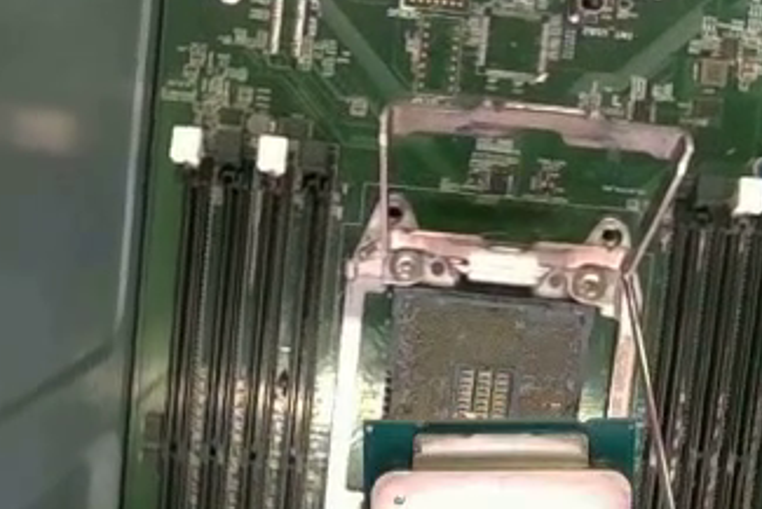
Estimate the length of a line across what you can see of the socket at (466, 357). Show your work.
Actual size ≈ 5.2 cm
Edges: (389, 353), (590, 365)
Size in the image = √((590 − 389)² + (365 − 353)²) = 201 px
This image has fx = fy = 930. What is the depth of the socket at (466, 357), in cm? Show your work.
Distance from the camera = focal length × actual size / size in the image = 930 × 5.2 / 201 = 24.1 cm
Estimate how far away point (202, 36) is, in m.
0.235
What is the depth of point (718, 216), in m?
0.236
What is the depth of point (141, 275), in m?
0.239
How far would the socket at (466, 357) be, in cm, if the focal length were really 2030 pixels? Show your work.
Distance from the camera = focal length × actual size / size in the image = 2030 × 5.2 / 201 = 52.5 cm
